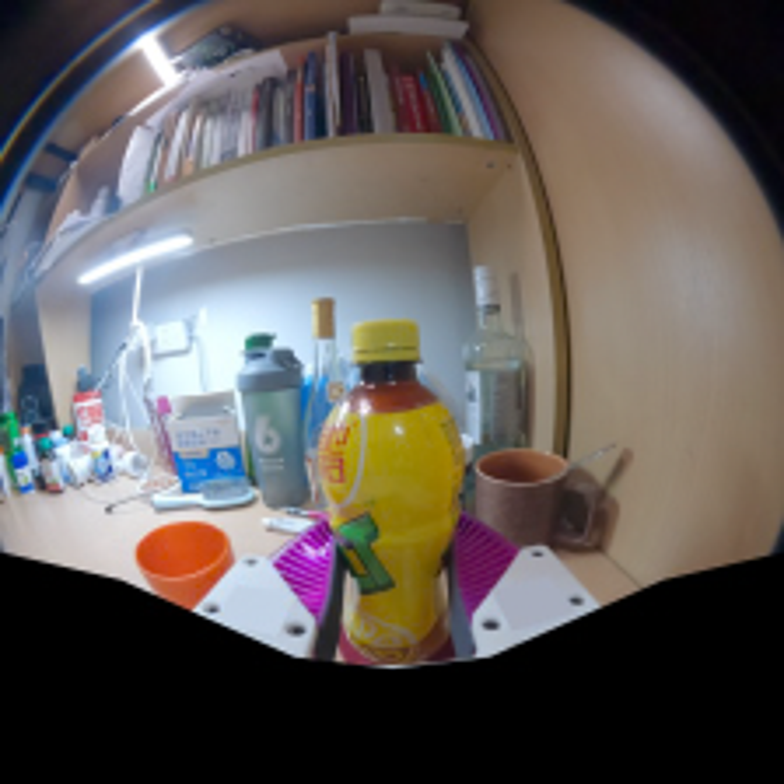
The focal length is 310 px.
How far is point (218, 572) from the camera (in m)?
0.132
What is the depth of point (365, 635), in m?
0.109
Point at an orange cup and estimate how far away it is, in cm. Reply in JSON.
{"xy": [180, 561], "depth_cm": 16.0}
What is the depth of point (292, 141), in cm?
29.2
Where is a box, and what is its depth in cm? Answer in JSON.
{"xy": [201, 428], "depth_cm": 41.1}
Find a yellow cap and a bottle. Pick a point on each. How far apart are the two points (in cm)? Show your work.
Yellow cap: at (372, 341), depth ~ 10.2 cm
Bottle: at (390, 453), depth ~ 9.2 cm
Offset across the image ~ 3.6 cm
Depth offset = 10.2 - 9.2 = 1.0 cm
Total distance = sqrt(offset across the image**2 + depth offset**2) = sqrt(3.6**2 + 1.0**2) = 3.7 cm
